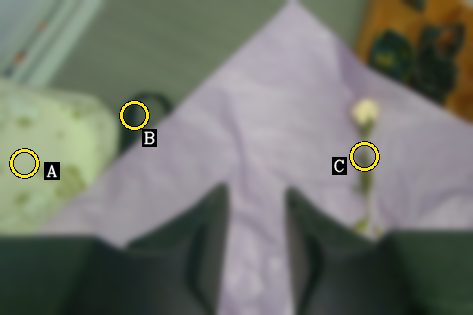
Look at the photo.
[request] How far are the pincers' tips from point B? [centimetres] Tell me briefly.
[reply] 26.9 centimetres in a straight line.
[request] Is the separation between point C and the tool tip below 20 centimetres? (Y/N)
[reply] N
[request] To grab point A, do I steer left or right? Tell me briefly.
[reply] Left!
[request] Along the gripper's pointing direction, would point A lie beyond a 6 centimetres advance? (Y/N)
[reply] Y
